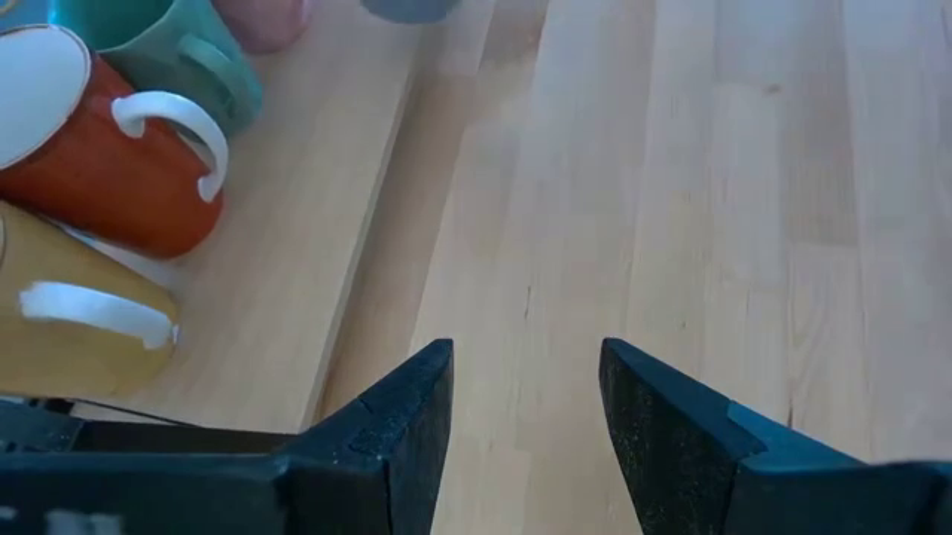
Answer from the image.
Check: the handle at 146,104 lies to the left of the end effector?
Yep.
How long is a straight line from the fingertips to the green mug at 164,39? Reply in plain English.
Around 12 inches, I'd say.
How much farther forward along the tool axis is the handle at 146,104 than the fingertips? Reply in plain English.
6 inches or so.
